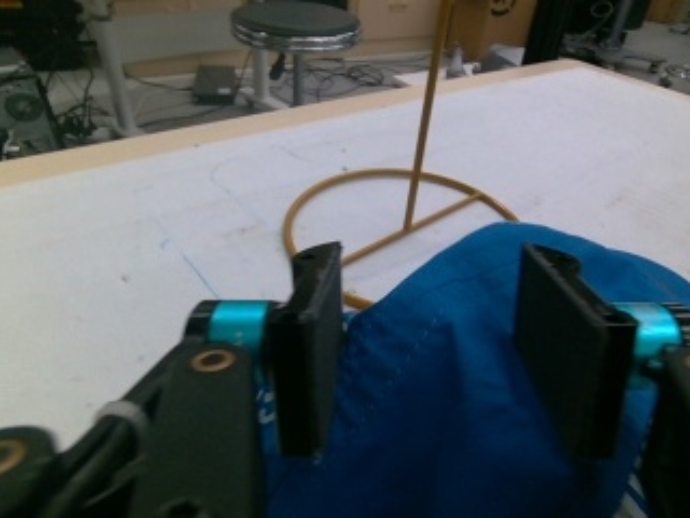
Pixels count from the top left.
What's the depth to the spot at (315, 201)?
334mm
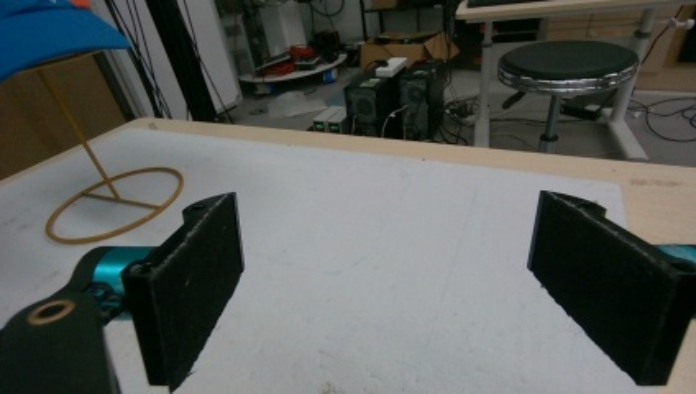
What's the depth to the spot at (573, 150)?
1593mm
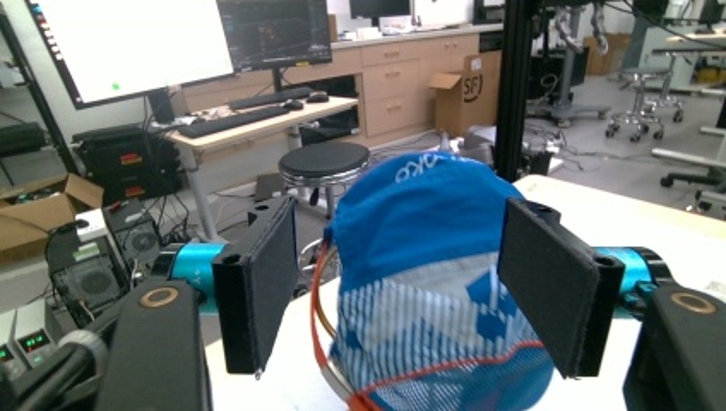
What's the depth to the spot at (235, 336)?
73mm
